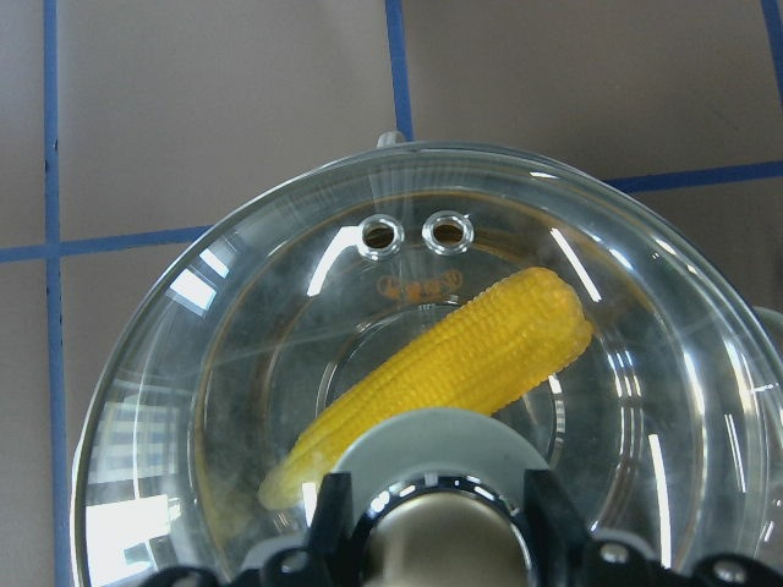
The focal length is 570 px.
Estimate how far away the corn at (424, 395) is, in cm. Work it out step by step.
Actual span: about 16.8 cm
Endpoints: (264, 504), (575, 294)
Span in pixels = sqrt((575 - 264)^2 + (504 - 294)^2) = 375 px
Distance from the camera = focal length * actual span / span in pixels = 570 * 16.8 / 375 = 25.5 cm
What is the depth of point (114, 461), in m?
0.214
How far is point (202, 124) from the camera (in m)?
0.382
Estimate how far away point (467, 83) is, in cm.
36.8
